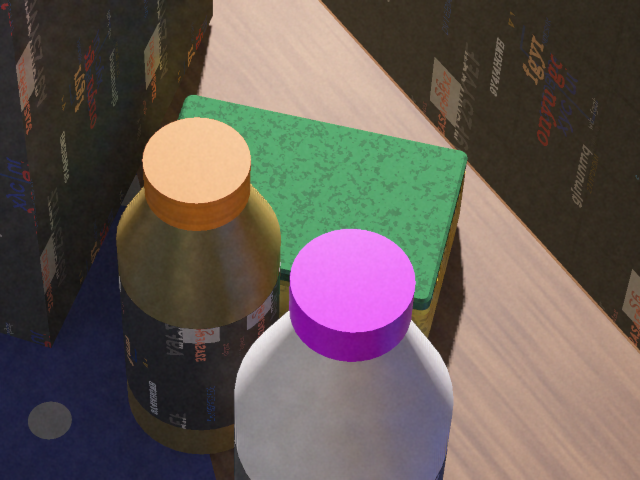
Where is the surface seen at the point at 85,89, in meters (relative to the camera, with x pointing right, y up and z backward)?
(-0.071, 0.046, -0.680)

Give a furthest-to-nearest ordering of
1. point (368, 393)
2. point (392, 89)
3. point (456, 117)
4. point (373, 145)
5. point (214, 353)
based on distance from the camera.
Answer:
point (456, 117), point (392, 89), point (373, 145), point (214, 353), point (368, 393)

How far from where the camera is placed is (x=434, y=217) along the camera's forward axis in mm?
718

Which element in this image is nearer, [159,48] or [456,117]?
[159,48]

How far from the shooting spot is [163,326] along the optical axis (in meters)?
0.648

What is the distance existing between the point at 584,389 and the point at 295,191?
11.4 cm

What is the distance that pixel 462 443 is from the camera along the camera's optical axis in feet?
2.338

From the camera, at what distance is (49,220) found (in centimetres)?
68.2

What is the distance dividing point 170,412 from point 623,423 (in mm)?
147

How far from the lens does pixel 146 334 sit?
0.658 metres

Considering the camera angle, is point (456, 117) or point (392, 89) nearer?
point (392, 89)

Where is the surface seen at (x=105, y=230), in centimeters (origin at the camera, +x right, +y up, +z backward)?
(-7.2, 0.3, -74.9)

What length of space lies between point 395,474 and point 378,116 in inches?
9.83

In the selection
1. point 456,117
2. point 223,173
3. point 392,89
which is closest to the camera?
point 223,173

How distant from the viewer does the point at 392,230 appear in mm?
715

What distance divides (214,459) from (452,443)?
7.6 cm

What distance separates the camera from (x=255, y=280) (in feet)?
2.099

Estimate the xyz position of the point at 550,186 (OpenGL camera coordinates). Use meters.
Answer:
(0.117, 0.027, -1.138)

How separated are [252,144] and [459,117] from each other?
1.533ft

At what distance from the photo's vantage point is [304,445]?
55.6 centimetres

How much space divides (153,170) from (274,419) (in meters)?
0.094

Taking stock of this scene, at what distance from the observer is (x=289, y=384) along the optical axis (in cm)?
55.1

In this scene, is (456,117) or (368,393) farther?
(456,117)
